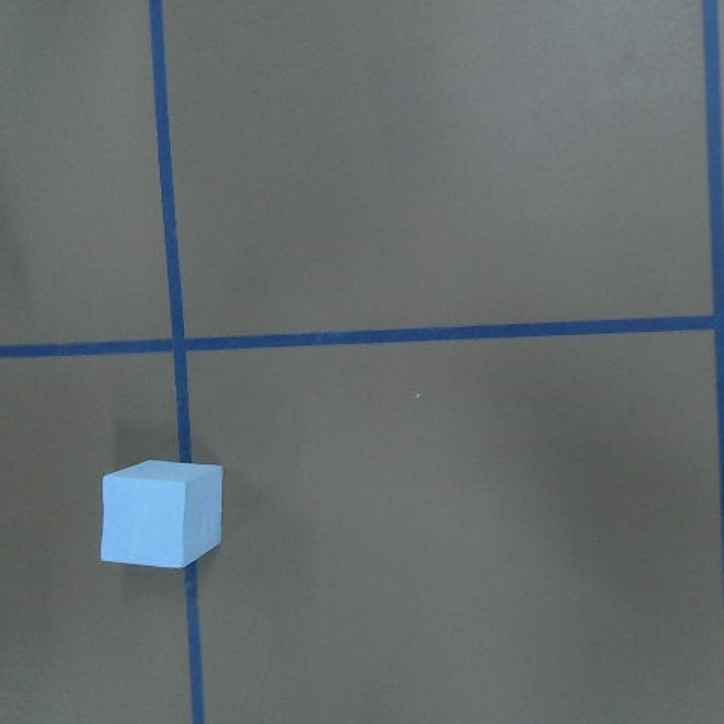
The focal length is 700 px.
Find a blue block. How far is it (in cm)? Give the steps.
Pixel: (160, 506)
Opposite edges: (105, 512), (221, 515)
Size in the image = sqrt((221 - 105)^2 + (515 - 512)^2) = 116 px
Real size: about 8.2 cm
Distance = focal length * real size / size in the image = 700 * 8.2 / 116 = 49.5 cm
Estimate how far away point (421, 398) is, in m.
0.51
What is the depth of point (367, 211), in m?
0.51
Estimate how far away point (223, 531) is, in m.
0.53
